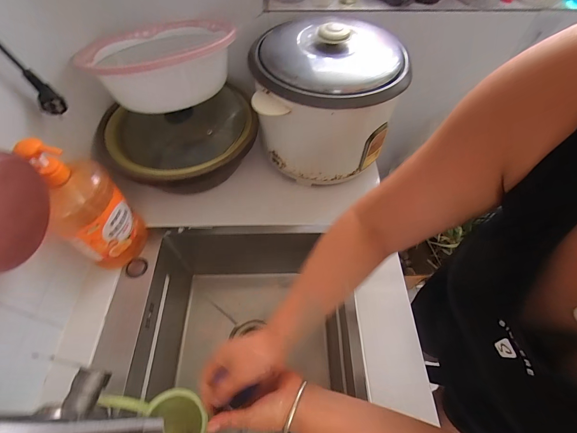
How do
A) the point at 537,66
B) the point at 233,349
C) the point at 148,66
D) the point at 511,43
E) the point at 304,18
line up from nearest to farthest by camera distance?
the point at 537,66, the point at 233,349, the point at 148,66, the point at 304,18, the point at 511,43

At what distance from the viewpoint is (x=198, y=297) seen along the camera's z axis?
0.733 meters

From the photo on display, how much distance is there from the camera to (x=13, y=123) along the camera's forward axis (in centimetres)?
42.1

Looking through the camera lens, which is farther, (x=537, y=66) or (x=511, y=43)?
(x=511, y=43)

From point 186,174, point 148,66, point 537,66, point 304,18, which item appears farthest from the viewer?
point 304,18

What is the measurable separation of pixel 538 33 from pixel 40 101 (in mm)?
1033

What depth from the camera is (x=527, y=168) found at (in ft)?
0.732

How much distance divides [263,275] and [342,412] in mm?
454

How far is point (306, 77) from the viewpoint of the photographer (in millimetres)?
487

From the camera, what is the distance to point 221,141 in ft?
2.335

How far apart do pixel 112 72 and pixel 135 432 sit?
1.567 ft

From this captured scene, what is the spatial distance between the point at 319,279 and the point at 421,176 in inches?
7.44

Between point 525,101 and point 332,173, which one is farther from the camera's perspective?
point 332,173

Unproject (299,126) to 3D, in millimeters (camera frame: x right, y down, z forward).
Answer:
(19, -159, 520)

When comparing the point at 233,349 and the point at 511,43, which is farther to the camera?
the point at 511,43

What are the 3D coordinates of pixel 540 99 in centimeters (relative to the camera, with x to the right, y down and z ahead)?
(18.3, -8.5, 21.2)

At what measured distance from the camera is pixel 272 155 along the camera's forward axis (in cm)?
63.2

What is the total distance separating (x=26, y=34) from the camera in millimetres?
735

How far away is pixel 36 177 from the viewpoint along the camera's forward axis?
0.362m

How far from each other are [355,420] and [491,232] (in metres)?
0.285

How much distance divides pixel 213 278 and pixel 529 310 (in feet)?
2.178

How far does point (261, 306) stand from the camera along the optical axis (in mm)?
738

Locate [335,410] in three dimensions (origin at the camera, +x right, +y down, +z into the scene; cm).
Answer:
(5.8, 23.6, 36.0)
